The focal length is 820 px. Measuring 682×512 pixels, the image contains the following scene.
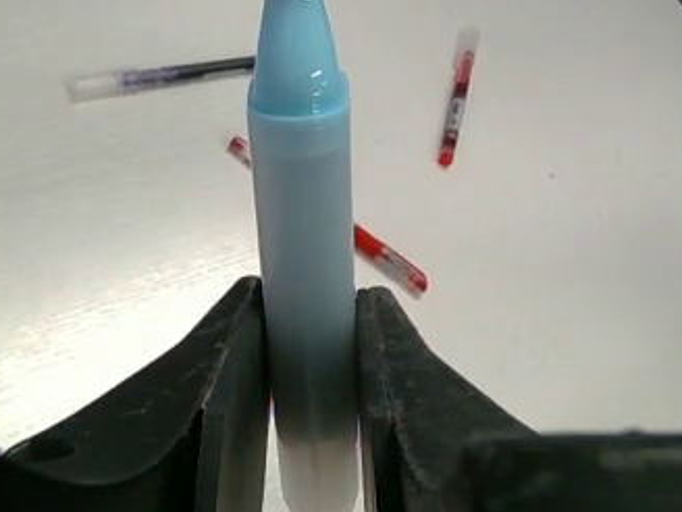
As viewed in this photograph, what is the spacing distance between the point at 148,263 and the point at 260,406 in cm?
36.1

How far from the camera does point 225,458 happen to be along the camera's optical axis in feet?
0.24

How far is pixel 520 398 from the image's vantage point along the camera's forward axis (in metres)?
0.49

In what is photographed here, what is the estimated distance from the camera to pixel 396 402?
90mm

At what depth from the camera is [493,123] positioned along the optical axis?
598mm

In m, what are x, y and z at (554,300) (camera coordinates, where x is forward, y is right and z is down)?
(0.539, 0.141, 0.029)

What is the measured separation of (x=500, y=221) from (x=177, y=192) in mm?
221

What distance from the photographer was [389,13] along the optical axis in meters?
0.61

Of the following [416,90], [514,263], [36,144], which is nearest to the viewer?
[36,144]

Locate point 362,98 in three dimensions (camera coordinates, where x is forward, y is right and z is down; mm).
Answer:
(558, 15, -109)

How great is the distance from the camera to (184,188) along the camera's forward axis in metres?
0.47

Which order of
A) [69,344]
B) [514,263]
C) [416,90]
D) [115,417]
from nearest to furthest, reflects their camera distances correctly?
[115,417], [69,344], [514,263], [416,90]

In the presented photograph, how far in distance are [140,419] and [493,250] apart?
0.47 metres

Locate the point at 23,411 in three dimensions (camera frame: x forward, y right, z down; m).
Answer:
(0.379, -0.146, 0.071)

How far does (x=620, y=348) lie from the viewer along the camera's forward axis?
21.36 inches

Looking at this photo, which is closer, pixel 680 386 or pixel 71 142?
pixel 71 142

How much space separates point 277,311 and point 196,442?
0.150 ft

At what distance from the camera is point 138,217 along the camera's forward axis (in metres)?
0.45

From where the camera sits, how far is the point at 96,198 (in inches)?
17.46

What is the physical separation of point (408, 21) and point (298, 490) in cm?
60.6

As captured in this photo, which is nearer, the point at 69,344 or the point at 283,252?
the point at 283,252

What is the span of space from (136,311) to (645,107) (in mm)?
474
